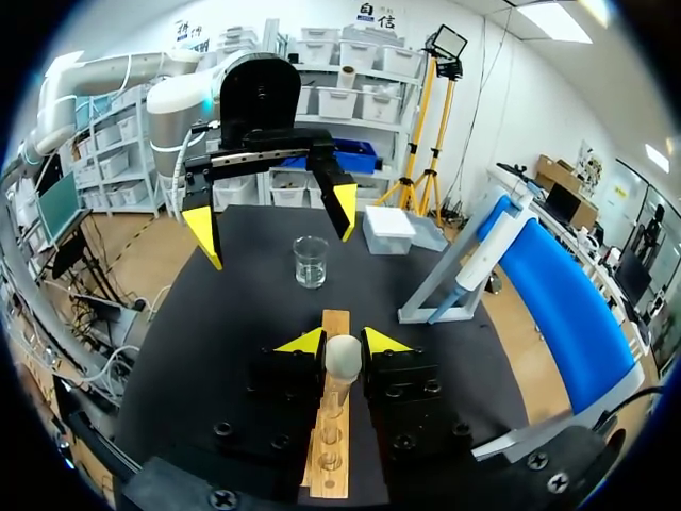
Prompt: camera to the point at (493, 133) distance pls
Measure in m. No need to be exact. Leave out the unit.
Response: 1.94

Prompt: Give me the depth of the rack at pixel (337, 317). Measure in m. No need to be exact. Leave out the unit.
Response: 0.29

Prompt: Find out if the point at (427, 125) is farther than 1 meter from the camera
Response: Yes.

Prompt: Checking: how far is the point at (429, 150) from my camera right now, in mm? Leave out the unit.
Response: 2074

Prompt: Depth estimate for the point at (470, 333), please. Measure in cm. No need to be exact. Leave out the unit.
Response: 37

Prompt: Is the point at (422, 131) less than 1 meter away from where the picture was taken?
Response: No.

